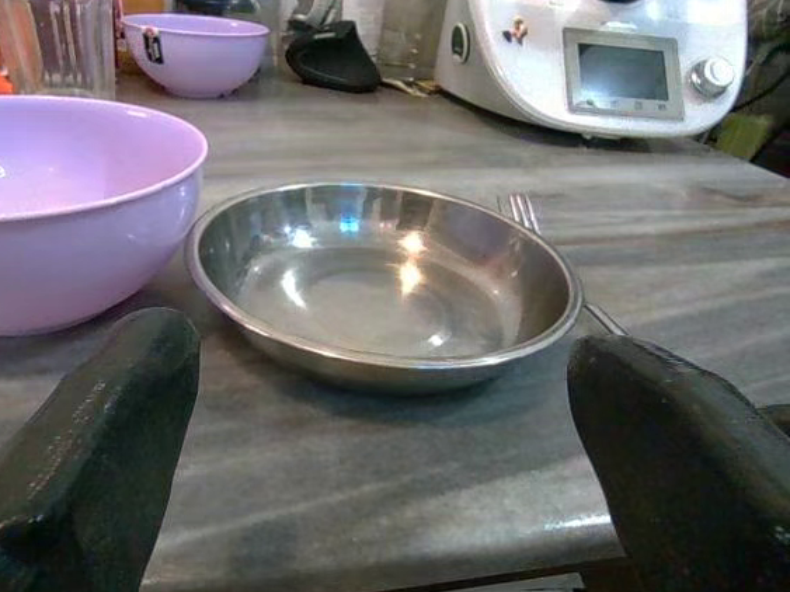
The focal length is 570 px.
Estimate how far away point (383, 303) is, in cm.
25.3
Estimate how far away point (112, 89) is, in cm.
40.3
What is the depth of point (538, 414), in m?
0.207
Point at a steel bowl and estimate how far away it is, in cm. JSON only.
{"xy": [383, 278], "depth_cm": 26.7}
